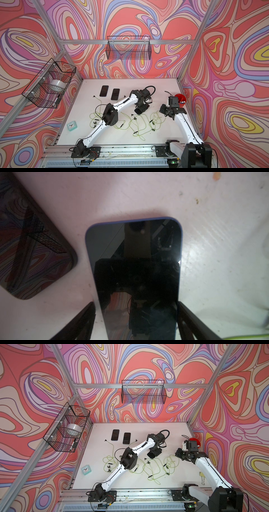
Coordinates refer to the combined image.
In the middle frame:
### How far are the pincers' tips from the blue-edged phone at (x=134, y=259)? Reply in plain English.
The Euclidean distance from the gripper fingertips to the blue-edged phone at (x=134, y=259) is 5.0 centimeters.

